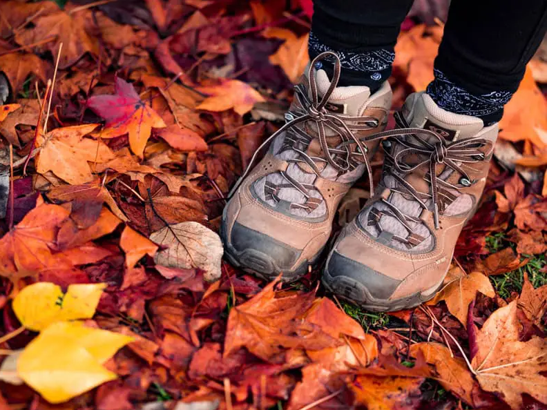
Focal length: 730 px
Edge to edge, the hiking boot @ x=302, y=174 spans 0.102 m.
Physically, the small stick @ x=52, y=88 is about 0.105 m in length.
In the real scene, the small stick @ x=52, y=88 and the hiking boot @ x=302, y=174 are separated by 0.301 m, point to point.
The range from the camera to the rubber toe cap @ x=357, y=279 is 0.751 m.
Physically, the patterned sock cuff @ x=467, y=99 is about 0.081 m in length.
